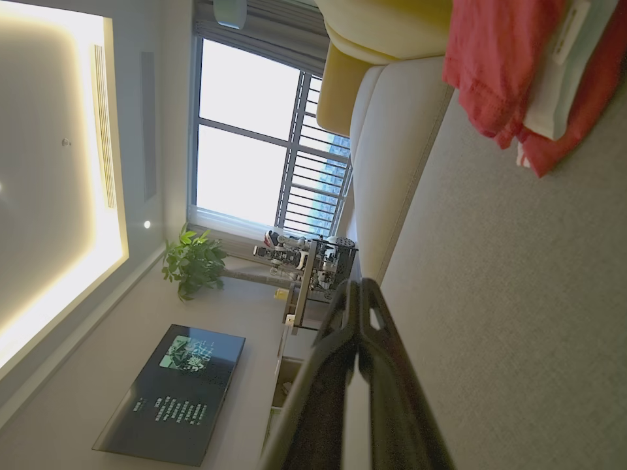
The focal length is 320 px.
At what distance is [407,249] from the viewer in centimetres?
40.0

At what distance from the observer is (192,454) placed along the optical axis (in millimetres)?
2330

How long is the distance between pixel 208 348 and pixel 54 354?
1.237 m

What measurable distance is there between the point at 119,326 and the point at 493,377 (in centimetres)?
377.6

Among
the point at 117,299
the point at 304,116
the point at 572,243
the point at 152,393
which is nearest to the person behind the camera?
the point at 572,243

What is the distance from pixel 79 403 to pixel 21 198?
1.586m

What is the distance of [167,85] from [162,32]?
48.0cm

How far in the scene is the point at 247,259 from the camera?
4.351 meters

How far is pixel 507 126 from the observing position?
193 mm

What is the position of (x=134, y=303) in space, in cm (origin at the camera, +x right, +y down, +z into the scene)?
(-186.2, 73.2, 356.6)

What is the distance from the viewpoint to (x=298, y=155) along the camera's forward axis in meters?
4.281

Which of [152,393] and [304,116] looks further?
[304,116]

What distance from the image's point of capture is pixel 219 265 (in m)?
3.885

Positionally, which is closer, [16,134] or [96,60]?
[16,134]

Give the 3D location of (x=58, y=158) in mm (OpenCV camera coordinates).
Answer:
(-1931, -577, 2702)

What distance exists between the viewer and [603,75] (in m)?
0.140

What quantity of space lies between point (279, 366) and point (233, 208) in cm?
261.6

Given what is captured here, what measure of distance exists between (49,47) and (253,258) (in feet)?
8.933

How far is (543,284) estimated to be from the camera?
0.532 feet

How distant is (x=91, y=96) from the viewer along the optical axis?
2.877 meters

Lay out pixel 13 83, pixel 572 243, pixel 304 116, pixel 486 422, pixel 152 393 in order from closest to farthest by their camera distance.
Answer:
1. pixel 572 243
2. pixel 486 422
3. pixel 13 83
4. pixel 152 393
5. pixel 304 116

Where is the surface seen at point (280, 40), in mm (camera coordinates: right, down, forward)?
(-325, -1989, 3521)

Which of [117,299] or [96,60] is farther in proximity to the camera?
[117,299]
